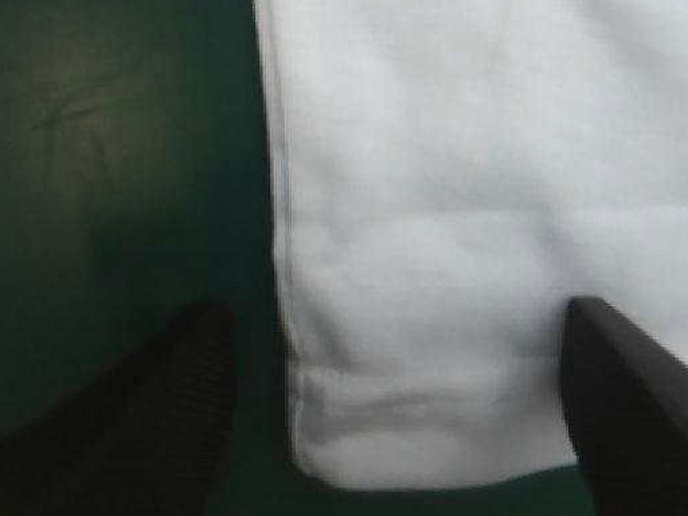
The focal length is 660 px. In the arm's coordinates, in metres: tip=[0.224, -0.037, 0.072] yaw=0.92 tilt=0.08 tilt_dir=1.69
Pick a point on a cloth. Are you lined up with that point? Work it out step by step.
Cloth: at (546, 92)
Where the gripper would land: (405, 344)
Error right in the picture ≈ 0.025 m
Error up in the picture ≈ 0.045 m
Picture right, in the arm's axes = (cos(yaw), sin(yaw)) = (cos(0.92), sin(0.92)) = (0.606, 0.796)
Picture up, in the arm's axes = (-sin(yaw), cos(yaw)) = (-0.796, 0.606)
Move = error right × picture right + error up × picture up = 0.025 × (0.606, 0.796) + 0.045 × (-0.796, 0.606) = (-0.021, 0.047) m
New position = tip + move = (0.224, -0.037) + (-0.021, 0.047) = (0.203, 0.010) m
Length of the move = √((-0.021)² + 0.047²) = 0.051 m
Lined up (within 0.02 m)? 0.051 ≥ 0.02, so no
